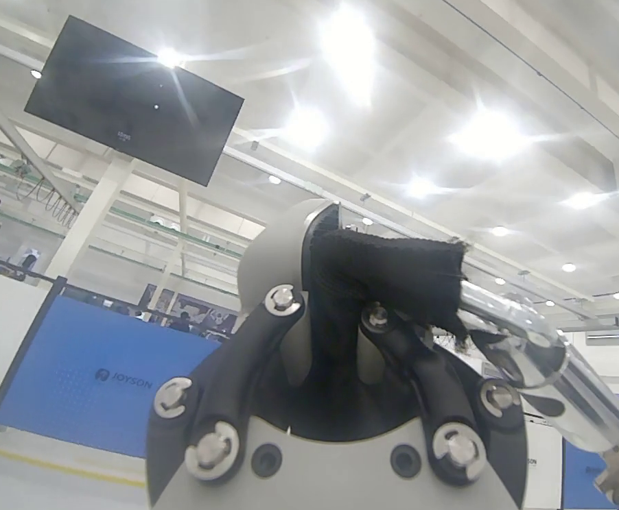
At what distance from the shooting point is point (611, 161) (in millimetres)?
6125

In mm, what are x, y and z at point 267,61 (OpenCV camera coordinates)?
(-762, -3491, 5743)

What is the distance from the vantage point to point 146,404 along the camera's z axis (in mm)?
2651

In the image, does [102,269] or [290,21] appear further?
[102,269]

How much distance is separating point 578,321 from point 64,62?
985.5 centimetres

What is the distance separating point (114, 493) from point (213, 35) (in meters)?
6.292

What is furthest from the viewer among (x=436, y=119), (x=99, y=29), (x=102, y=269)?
(x=102, y=269)

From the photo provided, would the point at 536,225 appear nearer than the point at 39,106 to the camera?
No

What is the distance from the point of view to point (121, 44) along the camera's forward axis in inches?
107.85

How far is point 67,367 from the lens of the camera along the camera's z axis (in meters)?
2.528

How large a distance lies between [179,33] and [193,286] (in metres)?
5.822

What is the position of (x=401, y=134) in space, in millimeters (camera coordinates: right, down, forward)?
(1845, -2446, 6361)

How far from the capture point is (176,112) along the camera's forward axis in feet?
10.010

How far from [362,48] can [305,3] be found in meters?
1.154

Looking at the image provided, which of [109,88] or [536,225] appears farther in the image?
[536,225]

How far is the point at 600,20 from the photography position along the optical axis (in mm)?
4478

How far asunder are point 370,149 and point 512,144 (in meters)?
2.870

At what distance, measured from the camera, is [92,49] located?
270.0 centimetres

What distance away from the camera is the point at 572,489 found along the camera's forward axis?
3.876m

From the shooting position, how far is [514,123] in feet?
19.211

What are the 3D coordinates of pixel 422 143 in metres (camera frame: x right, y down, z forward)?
(2.312, -2.286, 6.432)

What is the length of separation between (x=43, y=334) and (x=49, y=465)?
0.887m

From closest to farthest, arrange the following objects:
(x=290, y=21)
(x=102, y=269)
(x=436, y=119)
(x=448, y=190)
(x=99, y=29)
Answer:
(x=99, y=29)
(x=290, y=21)
(x=436, y=119)
(x=448, y=190)
(x=102, y=269)
